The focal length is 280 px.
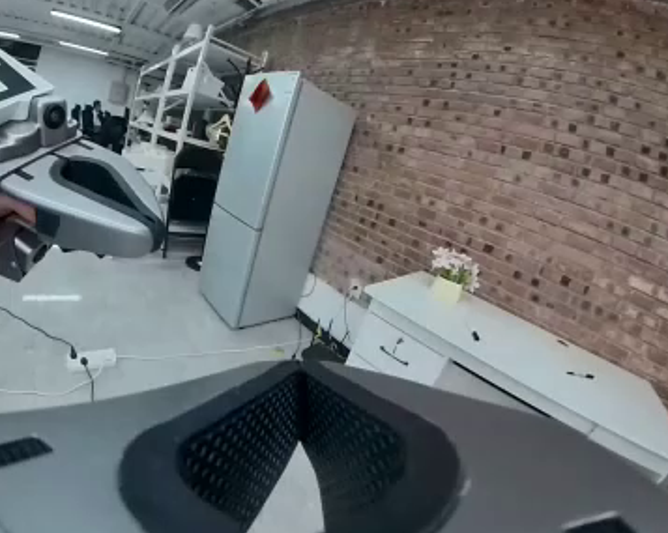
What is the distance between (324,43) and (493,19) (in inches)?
50.80

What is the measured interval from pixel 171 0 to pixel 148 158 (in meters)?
2.536

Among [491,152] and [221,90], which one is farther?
[221,90]

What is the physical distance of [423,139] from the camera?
4.822 feet

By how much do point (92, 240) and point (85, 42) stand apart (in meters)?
7.326

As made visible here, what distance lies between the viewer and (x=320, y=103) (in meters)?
1.407

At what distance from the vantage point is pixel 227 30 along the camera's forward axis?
279.1cm

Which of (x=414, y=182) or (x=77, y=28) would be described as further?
(x=77, y=28)

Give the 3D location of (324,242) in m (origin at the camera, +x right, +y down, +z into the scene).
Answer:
(-0.064, -0.168, 1.979)

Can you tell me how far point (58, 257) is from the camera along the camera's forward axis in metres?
1.558

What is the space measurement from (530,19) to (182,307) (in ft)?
8.679

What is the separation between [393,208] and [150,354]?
154.0 centimetres

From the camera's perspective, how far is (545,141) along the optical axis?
109.3 cm

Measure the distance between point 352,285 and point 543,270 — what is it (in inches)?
42.48

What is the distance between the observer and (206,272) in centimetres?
182.8

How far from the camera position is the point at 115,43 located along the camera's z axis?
381.4 cm

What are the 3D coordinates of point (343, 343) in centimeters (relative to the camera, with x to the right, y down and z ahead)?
(6.3, 49.7, 184.2)

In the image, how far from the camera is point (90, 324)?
1.221 metres

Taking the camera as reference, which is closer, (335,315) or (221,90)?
(335,315)

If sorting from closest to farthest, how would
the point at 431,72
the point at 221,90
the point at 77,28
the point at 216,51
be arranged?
1. the point at 431,72
2. the point at 216,51
3. the point at 221,90
4. the point at 77,28

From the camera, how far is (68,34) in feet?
9.902

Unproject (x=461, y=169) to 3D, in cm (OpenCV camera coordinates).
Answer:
(66.8, -48.4, 136.4)

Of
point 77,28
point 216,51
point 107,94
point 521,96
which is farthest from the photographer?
point 107,94
